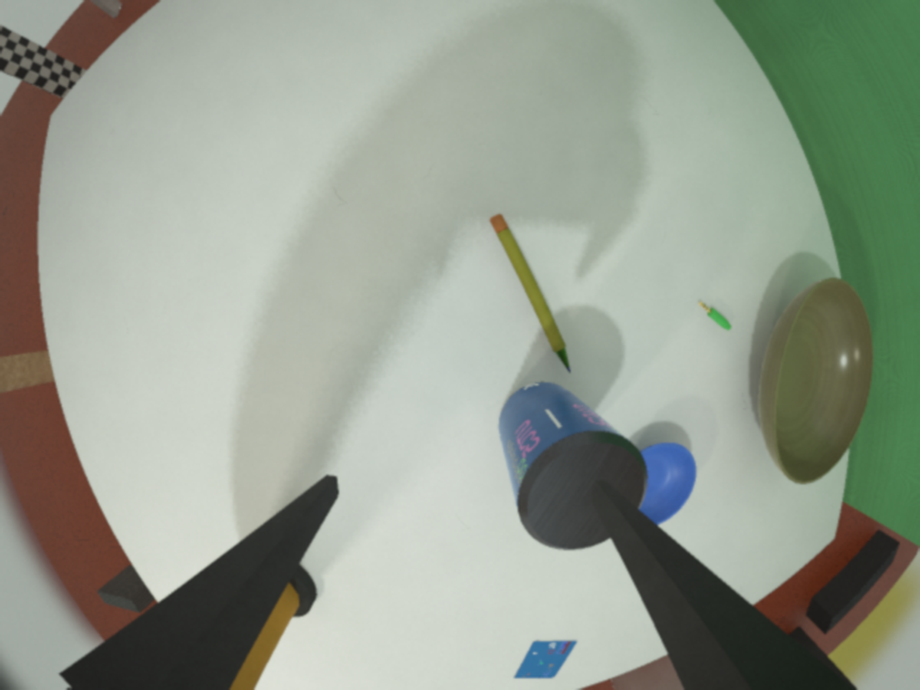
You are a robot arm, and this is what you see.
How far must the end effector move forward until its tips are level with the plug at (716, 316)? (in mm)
157 mm
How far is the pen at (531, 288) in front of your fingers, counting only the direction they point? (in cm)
15.5 cm
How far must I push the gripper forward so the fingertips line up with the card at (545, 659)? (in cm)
15.4 cm
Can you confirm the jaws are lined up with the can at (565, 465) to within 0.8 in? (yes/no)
no
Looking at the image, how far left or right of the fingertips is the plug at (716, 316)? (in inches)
8.3 in to the right
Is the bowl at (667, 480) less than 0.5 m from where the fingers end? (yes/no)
yes
